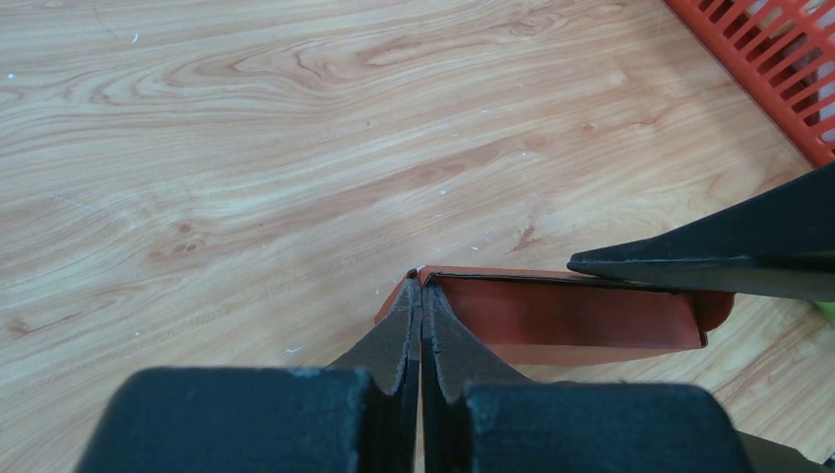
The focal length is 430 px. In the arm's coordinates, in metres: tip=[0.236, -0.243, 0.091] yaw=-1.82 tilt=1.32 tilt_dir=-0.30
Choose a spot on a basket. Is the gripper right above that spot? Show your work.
Basket: pixel (763, 36)
Going straight down, the gripper lands at: (386, 337)
Error right in the image ≈ 0.291 m
Error up in the image ≈ 0.250 m
Image right, in the arm's axes = (cos(yaw), sin(yaw)) = (cos(-1.82), sin(-1.82)) = (-0.247, -0.969)
Image up, in the arm's axes = (-sin(yaw), cos(yaw)) = (0.969, -0.247)
Move = error right · image right + error up · image up = 0.291 · (-0.247, -0.969) + 0.250 · (0.969, -0.247) = (0.170, -0.344) m
Target = tip + move = (0.236, -0.243) + (0.170, -0.344) = (0.406, -0.587) m
Length of the move = √(0.170² + (-0.344)²) = 0.384 m
Lined up (within 0.02 m)? 0.384 ≥ 0.02, so no
